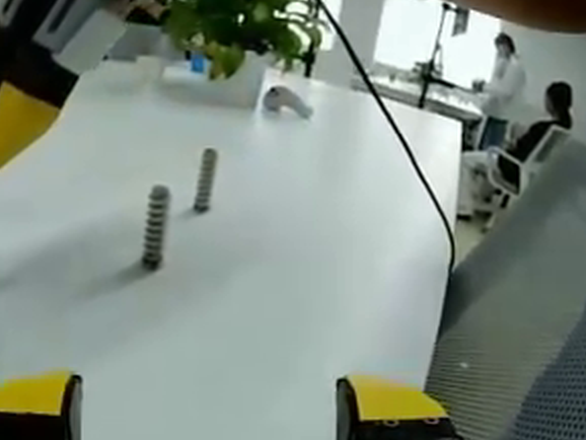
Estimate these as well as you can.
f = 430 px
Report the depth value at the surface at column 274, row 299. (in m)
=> 0.290m
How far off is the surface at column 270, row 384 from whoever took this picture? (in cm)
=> 21.7cm
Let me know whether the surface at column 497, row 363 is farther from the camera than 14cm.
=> Yep
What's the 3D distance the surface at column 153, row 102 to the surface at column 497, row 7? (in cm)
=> 72.9cm
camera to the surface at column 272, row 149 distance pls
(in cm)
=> 64.6cm
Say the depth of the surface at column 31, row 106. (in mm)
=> 157mm
